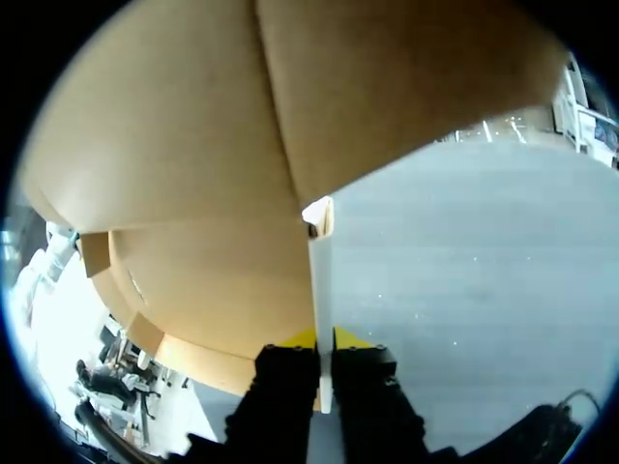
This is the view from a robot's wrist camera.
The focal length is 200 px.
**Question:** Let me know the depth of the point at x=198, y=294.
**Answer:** roughly 0.115 meters

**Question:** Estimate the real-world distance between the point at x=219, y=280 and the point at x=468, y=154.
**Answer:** roughly 0.458 meters

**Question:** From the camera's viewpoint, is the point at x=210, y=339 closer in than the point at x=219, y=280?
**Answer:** no

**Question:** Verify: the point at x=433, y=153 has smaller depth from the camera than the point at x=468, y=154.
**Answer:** no

